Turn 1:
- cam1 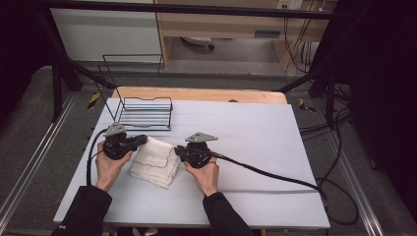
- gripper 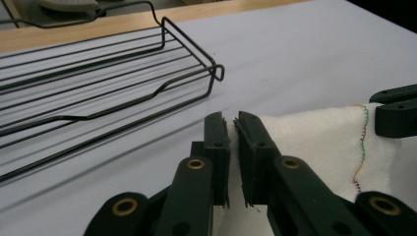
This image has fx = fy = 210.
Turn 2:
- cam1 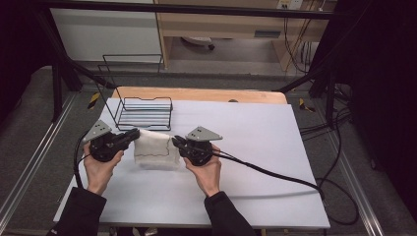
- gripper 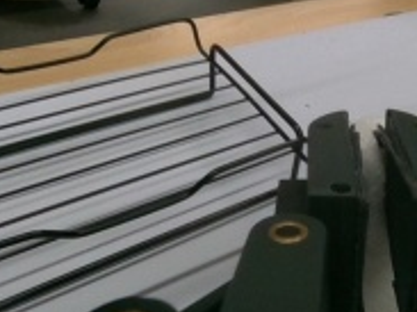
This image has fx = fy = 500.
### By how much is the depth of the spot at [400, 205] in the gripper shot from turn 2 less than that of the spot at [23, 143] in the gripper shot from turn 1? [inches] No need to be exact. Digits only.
4

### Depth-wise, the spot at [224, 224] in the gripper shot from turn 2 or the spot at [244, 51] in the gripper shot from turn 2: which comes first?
spot at [224, 224] in the gripper shot from turn 2

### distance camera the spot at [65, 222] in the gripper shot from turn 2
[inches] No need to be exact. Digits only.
11

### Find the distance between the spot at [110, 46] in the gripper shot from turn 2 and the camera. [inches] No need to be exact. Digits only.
18

